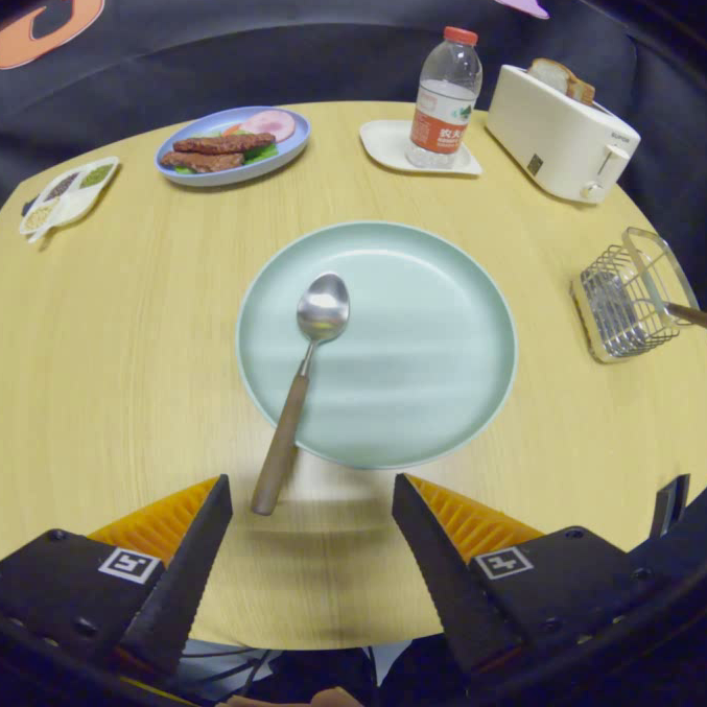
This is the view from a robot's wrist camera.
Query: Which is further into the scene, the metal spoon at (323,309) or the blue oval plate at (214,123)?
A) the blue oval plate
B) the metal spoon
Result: A)
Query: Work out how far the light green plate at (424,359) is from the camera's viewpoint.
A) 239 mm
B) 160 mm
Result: A)
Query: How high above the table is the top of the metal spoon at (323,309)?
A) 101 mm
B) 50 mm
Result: B)
